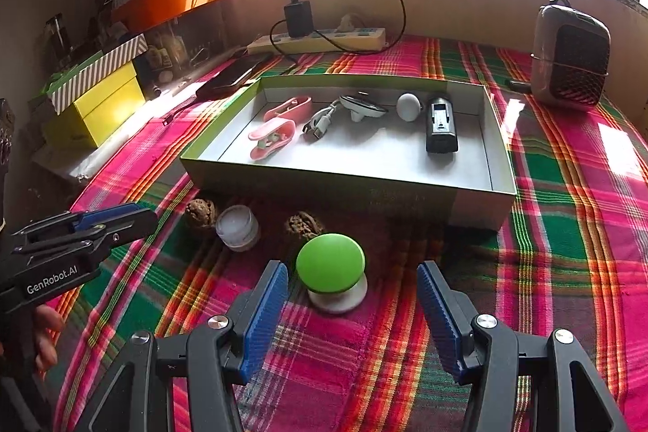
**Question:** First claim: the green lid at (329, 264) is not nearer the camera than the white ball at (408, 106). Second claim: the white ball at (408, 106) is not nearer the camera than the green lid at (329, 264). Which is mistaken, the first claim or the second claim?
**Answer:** the first claim

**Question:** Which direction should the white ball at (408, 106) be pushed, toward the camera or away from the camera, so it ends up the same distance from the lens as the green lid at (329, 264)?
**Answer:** toward the camera

